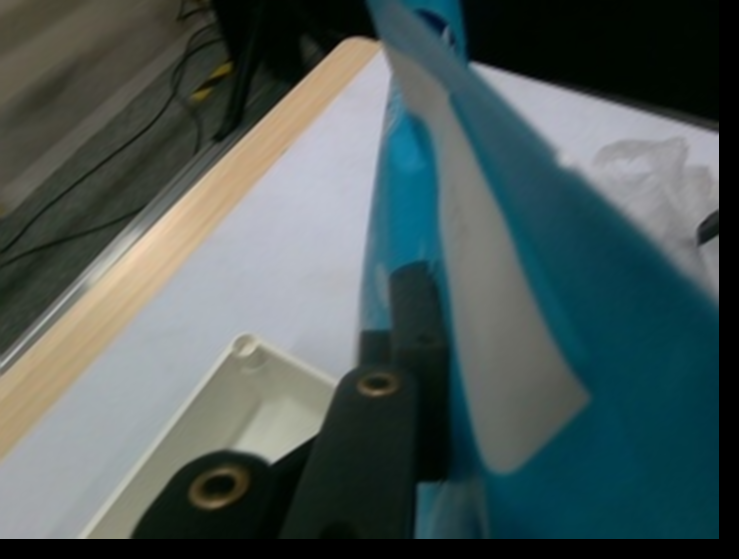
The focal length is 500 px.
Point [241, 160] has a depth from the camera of 24 inches.
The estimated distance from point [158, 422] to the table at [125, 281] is 6 inches.
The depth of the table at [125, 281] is 20 inches.
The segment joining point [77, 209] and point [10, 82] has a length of 14 inches.
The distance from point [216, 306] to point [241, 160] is 8 inches.
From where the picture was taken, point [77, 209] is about 58 inches away.
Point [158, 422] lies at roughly 17 inches from the camera.
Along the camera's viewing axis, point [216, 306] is 19 inches out.
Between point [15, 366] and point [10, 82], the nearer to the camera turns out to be point [15, 366].
